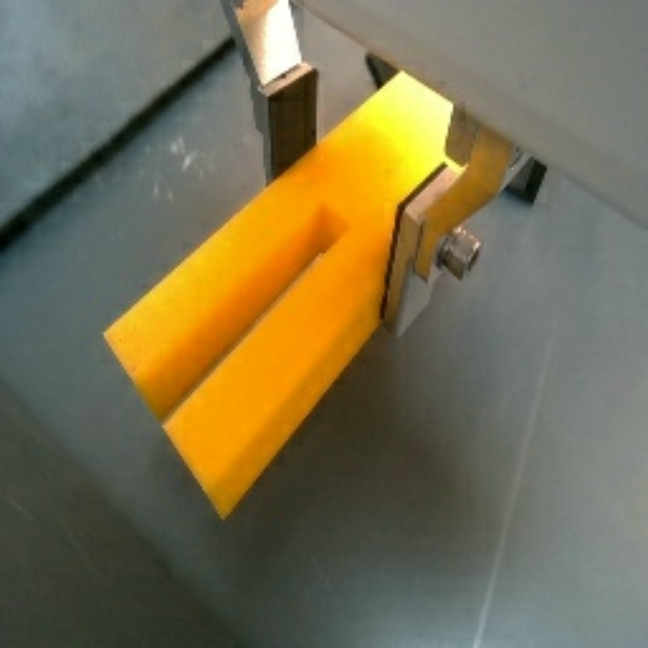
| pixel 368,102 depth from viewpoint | 16.0 cm |
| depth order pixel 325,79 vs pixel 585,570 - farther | pixel 325,79 |
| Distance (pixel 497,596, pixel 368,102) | 14.3 cm |
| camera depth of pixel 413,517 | 14.0 cm |
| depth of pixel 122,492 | 14.5 cm |
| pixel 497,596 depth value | 12.8 cm |
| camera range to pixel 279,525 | 13.9 cm |
